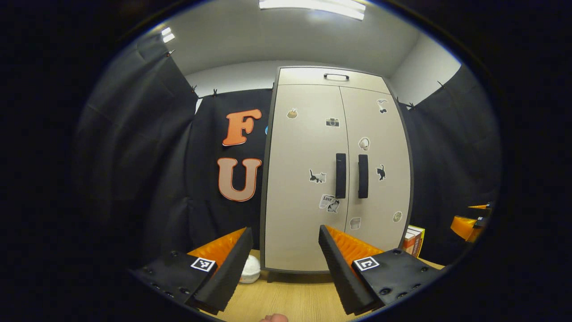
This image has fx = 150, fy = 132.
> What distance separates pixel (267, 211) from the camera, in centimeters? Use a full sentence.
From the lens, pixel (267, 211) is about 40.5 cm away.
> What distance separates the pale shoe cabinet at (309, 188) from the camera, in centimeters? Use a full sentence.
From the lens, the pale shoe cabinet at (309, 188) is about 40.4 cm away.
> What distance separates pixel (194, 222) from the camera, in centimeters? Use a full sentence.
From the lens, pixel (194, 222) is about 73.2 cm away.
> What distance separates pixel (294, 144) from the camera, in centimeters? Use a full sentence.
From the lens, pixel (294, 144) is about 43.5 cm away.
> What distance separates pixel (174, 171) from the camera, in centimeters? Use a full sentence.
From the lens, pixel (174, 171) is about 68.0 cm away.
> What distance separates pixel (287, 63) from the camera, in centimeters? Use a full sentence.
From the lens, pixel (287, 63) is about 157.5 cm away.
